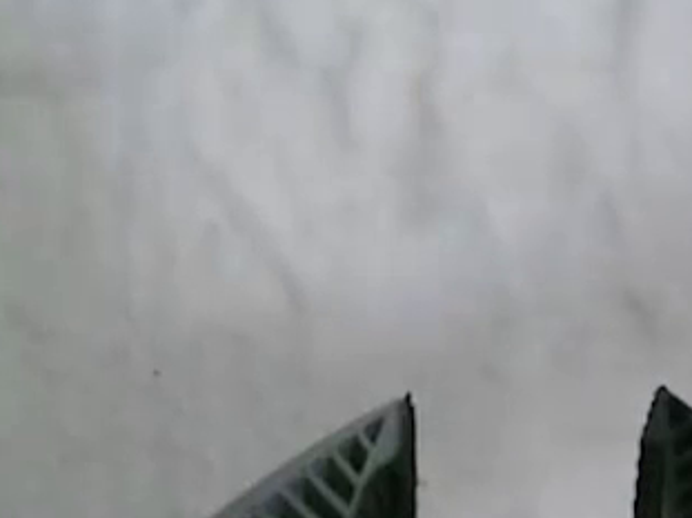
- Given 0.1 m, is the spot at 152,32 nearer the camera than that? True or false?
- False.
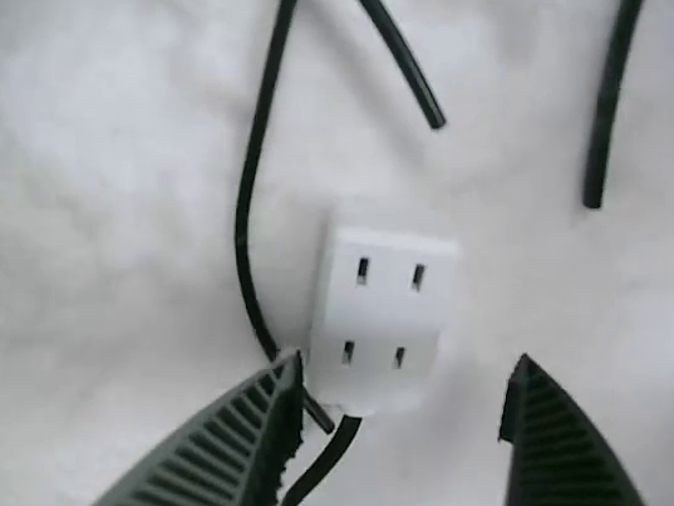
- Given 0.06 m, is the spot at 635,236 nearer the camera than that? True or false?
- False.
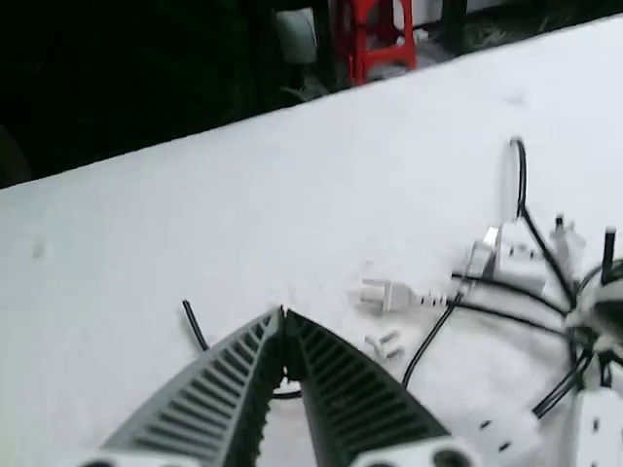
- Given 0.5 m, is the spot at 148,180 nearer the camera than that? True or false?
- True.
